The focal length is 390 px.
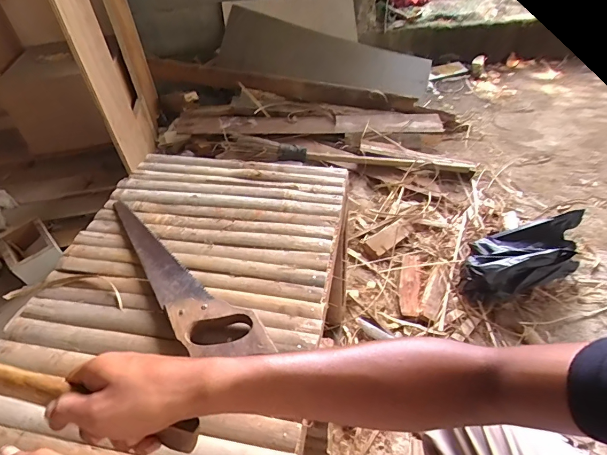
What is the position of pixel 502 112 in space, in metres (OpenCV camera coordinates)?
(0.952, -0.552, 1.855)

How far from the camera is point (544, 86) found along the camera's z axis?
200.7 centimetres

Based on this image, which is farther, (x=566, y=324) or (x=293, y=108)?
(x=293, y=108)

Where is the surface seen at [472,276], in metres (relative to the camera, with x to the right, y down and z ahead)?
(0.460, 0.133, 1.054)

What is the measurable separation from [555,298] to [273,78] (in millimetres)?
1400

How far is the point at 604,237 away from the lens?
1.246 meters

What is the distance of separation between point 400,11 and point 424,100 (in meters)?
0.575

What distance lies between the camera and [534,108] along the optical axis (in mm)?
1851

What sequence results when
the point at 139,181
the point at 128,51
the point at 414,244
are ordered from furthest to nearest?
the point at 128,51 → the point at 414,244 → the point at 139,181

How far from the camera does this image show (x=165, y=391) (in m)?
0.286

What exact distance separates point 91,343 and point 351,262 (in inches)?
31.29

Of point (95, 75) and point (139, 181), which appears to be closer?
point (139, 181)

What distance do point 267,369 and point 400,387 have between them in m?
0.111

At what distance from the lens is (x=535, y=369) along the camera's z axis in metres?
0.302

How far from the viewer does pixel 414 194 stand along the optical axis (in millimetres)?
1375

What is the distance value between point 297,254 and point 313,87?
51.34 inches

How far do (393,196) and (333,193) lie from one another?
28.33 inches

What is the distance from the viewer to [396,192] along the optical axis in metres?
1.359

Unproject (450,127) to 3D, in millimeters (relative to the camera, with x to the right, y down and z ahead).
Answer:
(639, -435, 1679)

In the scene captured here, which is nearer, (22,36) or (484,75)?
(22,36)

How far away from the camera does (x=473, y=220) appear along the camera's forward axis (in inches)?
51.36

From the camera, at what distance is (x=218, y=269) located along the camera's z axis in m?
0.560

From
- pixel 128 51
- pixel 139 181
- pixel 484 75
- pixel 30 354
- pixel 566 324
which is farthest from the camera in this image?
pixel 484 75
